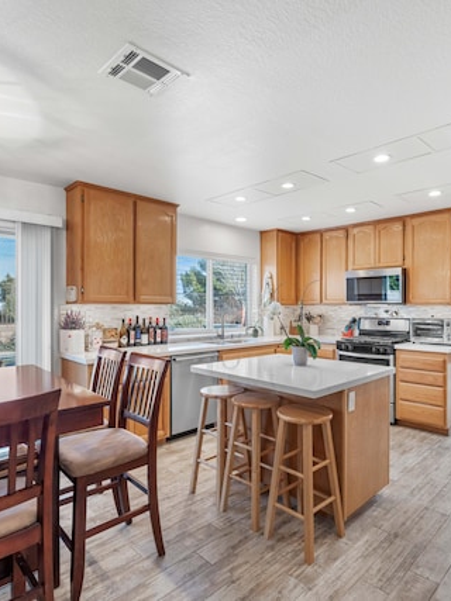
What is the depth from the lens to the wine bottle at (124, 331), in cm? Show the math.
Opposite edges: (124, 318), (123, 347)
Actual size across the view ≈ 29.8 cm
Size in pixels = sqrt((124 - 123)^2 + (347 - 318)^2) = 29 px
Focal length ≈ 390 px
Distance = focal length * actual size / size in pixels = 390 * 29.8 / 29 = 400.8 cm
